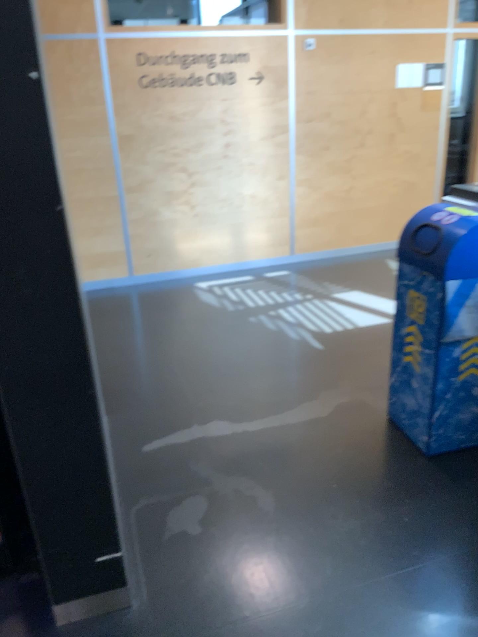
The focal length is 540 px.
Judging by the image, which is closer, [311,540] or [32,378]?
[32,378]

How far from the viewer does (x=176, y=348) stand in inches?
144

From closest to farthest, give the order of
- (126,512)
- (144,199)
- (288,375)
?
(126,512), (288,375), (144,199)

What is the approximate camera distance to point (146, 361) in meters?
3.51

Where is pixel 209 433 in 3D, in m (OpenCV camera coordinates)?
(-0.15, 0.62, 2.73)

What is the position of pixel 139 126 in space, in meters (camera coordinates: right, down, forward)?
(-0.85, -1.58, 4.61)

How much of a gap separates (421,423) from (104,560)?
4.86 feet

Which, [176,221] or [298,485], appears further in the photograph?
[176,221]

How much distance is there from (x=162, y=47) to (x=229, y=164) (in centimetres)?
112

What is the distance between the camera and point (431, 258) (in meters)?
2.21

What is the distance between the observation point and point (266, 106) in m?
4.88

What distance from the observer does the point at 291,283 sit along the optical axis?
4.96m

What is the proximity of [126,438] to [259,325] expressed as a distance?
1518mm

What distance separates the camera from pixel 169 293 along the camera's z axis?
4.77 meters

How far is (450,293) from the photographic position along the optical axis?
7.19 feet

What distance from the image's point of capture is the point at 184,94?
15.1 feet

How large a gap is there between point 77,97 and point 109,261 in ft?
4.65

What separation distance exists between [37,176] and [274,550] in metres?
1.53

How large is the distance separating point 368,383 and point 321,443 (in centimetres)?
66

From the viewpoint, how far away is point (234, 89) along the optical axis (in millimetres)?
4730

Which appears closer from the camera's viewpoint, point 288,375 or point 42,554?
point 42,554

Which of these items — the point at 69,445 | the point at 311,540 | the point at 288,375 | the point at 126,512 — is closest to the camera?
the point at 69,445

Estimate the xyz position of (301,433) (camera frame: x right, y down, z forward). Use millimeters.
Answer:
(317, 609, 2688)
